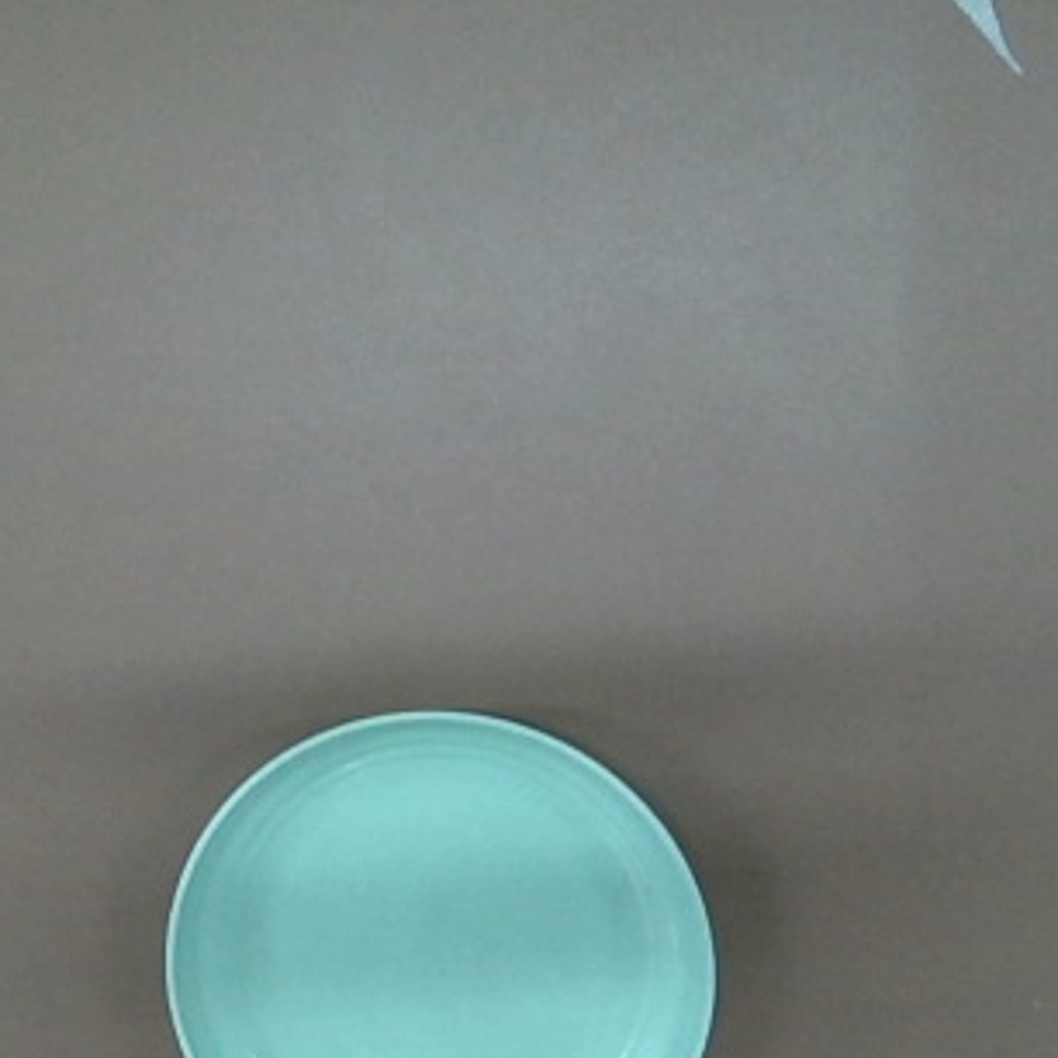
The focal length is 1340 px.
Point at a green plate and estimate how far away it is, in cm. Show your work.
Position in the image: (444, 952)
Edge pixels: (171, 971), (713, 971)
Size in pixels = 713 - 171 = 542 px
True size ≈ 19.5 cm
Distance from the camera = focal length × true size / size in pixels = 1340 × 19.5 / 542 = 48.2 cm
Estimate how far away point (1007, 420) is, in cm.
45.3
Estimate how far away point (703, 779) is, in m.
0.485
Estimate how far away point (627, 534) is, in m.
0.471
